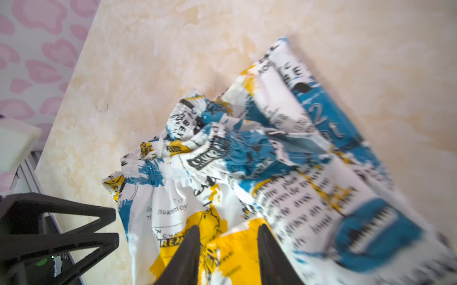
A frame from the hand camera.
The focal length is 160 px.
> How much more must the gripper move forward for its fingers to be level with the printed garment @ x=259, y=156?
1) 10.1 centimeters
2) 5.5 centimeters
2
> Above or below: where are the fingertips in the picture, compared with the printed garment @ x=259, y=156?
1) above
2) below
2
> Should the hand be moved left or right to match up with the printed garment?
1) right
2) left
1
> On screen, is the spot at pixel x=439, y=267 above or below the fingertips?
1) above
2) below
2
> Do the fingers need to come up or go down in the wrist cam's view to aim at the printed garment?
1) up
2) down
1
